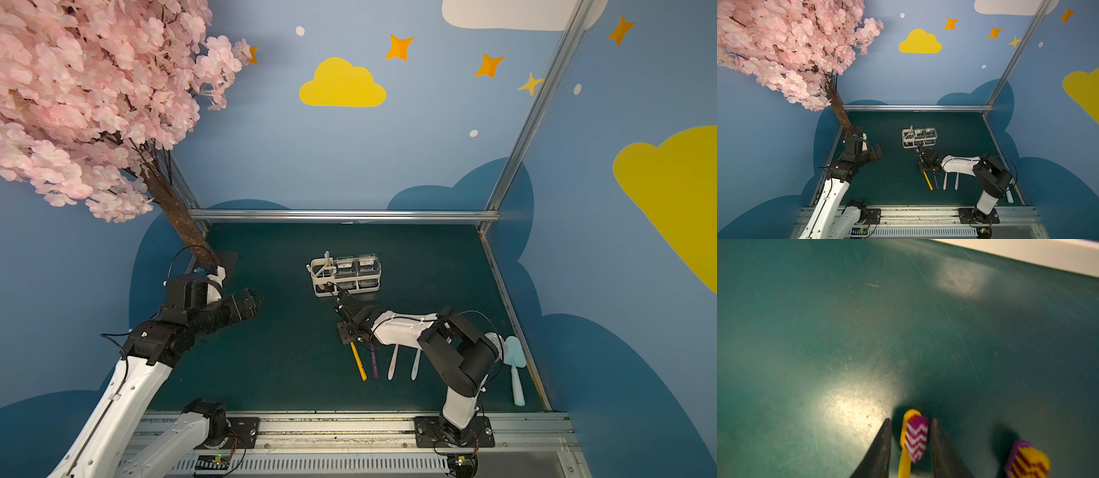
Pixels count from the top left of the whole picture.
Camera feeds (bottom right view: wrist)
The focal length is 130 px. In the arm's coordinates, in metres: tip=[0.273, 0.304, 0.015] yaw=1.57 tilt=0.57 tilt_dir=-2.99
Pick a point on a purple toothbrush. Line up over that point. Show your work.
Purple toothbrush: pixel (1027, 460)
Going straight down, the gripper lands at: (908, 426)
Gap right in the image ≈ 0.069 m
Gap up in the image ≈ -0.010 m
Image right, in the arm's axes = (cos(yaw), sin(yaw)) = (cos(1.57), sin(1.57)) = (0.001, 1.000)
Image up, in the arm's axes = (-sin(yaw), cos(yaw)) = (-1.000, 0.001)
Move = gap right × image right + gap up × image up = 0.069 × (0.001, 1.000) + (-0.010) × (-1.000, 0.001) = (0.010, 0.069) m
Target = tip + move = (0.273, 0.304) + (0.010, 0.069) = (0.283, 0.373) m
Distance to move = √(0.010² + 0.069²) = 0.070 m
Already lined up (within 0.02 m)? 0.070 ≥ 0.02, so no
